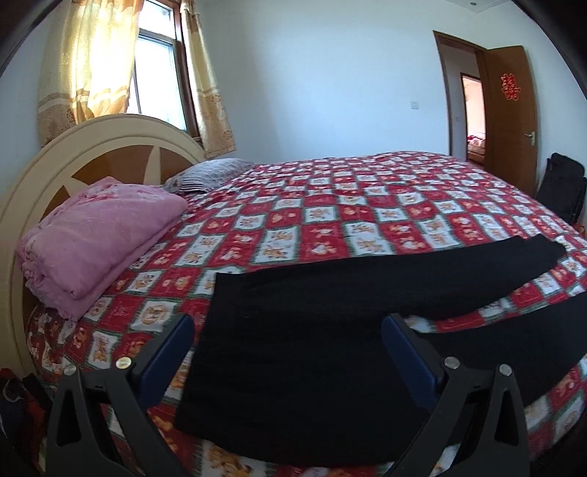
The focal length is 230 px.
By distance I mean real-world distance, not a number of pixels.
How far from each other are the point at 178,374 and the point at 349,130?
240.3 centimetres

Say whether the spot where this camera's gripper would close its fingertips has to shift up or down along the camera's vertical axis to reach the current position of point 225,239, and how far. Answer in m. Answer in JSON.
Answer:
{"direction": "up", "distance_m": 0.061}

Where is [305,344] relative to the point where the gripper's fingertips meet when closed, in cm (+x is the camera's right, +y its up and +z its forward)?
(2.2, -7.3, 11.2)

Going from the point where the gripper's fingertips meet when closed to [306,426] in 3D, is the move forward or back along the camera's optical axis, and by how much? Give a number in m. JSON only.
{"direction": "forward", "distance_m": 0.031}

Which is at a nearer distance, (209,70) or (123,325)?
(123,325)

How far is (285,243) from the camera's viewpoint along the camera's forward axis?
1.586 feet

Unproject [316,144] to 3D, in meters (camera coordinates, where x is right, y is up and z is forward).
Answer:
(0.310, 1.101, 2.152)

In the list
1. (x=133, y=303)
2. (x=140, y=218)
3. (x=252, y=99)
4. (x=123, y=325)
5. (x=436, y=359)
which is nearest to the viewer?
(x=436, y=359)

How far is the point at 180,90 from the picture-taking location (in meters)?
1.357

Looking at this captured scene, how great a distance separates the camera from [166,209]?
0.640 m

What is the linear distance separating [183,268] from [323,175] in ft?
2.372

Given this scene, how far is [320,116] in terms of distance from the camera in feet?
6.537

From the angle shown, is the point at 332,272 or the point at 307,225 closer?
the point at 332,272

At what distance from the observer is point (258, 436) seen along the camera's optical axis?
160 mm

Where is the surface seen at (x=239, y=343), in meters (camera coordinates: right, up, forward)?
(-0.061, -0.119, 0.264)

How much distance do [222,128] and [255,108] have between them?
2.177 ft

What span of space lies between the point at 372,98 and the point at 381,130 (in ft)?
1.185

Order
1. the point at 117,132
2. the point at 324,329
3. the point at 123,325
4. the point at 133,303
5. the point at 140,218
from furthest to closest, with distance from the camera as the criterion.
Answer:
the point at 117,132 → the point at 140,218 → the point at 133,303 → the point at 123,325 → the point at 324,329

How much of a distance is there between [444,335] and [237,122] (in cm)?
250.5

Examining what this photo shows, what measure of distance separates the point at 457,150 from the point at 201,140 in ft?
14.213

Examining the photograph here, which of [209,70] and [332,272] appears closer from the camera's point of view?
[332,272]

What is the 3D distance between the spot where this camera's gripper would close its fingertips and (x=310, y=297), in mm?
192

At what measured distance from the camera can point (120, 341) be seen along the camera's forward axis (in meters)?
0.279

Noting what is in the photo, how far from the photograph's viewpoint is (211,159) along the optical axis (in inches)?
64.74

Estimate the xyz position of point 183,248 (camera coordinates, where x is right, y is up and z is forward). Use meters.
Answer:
(-0.262, 0.003, 0.532)

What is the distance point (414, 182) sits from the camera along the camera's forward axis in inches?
29.30

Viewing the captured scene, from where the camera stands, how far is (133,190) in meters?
0.581
